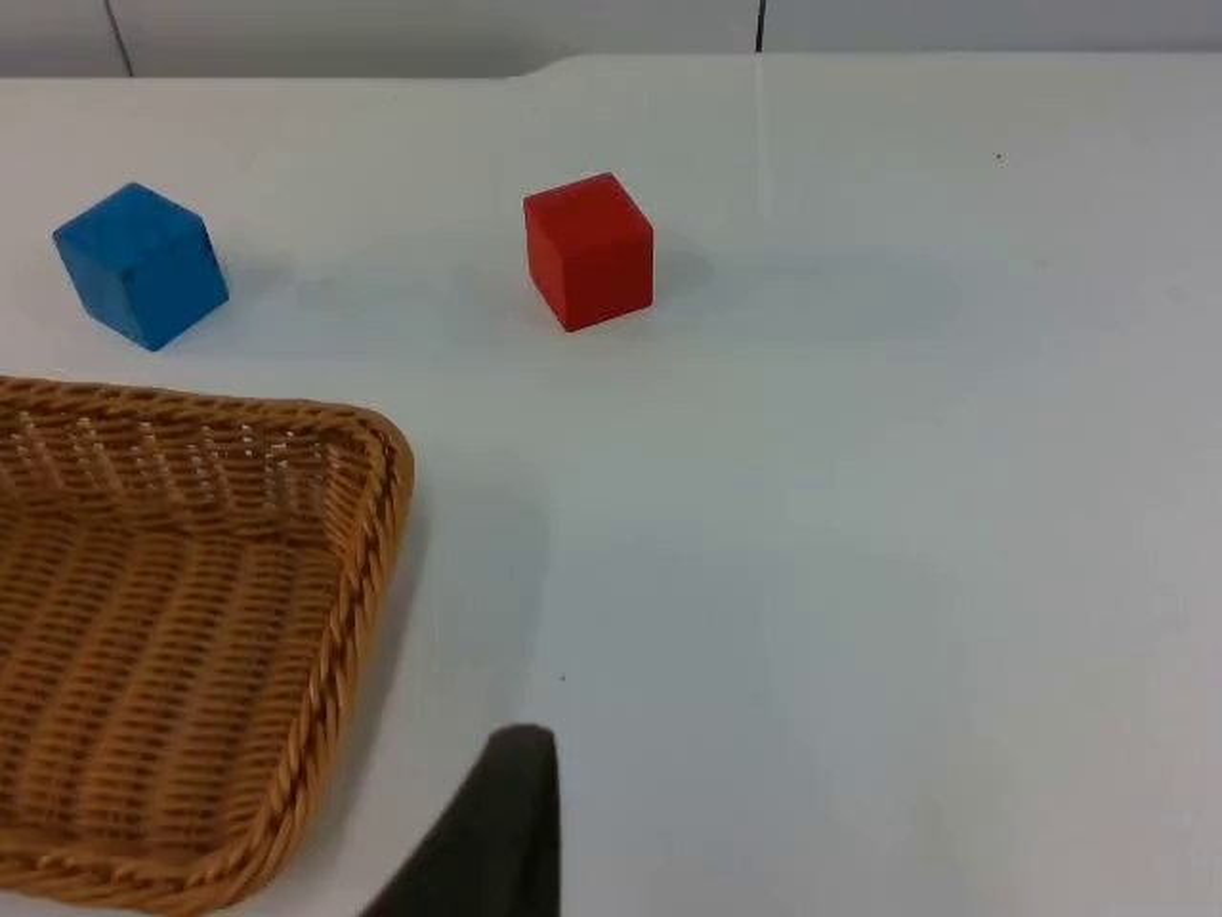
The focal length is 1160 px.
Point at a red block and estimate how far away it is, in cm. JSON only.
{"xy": [587, 234], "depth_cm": 54.7}
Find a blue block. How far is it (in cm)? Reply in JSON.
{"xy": [138, 256], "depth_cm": 53.8}
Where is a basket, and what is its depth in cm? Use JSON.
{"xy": [201, 545], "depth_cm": 47.3}
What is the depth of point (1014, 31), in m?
0.76
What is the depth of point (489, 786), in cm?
9.8
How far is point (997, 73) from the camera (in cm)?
73.6
